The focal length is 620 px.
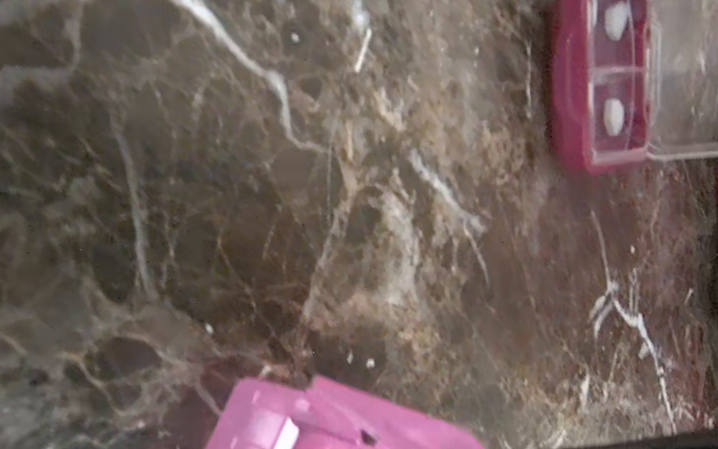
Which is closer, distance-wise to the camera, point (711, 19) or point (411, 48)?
point (411, 48)

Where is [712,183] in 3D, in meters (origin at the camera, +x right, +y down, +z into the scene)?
(0.217, -0.021, 0.435)

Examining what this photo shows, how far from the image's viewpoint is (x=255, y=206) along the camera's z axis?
0.145m

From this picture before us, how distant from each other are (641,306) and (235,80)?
0.905 ft

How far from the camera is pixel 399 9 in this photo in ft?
0.612

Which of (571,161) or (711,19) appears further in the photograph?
(711,19)

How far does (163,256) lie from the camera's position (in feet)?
0.411

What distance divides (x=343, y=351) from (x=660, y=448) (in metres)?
0.085

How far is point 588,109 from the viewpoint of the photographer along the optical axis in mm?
243

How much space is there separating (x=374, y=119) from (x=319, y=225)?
3.5cm

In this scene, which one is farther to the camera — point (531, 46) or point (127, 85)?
point (531, 46)

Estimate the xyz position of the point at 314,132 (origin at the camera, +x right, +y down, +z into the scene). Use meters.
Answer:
(-0.012, -0.021, 0.160)

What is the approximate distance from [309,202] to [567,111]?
12.6cm

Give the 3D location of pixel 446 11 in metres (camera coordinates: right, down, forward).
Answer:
(0.025, -0.060, 0.205)

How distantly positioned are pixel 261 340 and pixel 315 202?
0.118 feet

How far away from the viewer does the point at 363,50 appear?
174mm

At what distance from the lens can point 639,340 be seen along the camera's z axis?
1.130ft

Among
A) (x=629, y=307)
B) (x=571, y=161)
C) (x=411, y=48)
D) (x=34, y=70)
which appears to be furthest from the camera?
(x=629, y=307)

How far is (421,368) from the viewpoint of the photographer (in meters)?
0.196

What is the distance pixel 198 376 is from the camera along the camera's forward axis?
13.2 cm

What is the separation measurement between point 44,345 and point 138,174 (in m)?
0.036

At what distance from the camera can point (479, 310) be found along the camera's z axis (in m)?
0.223

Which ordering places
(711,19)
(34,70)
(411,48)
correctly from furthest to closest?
(711,19) > (411,48) > (34,70)
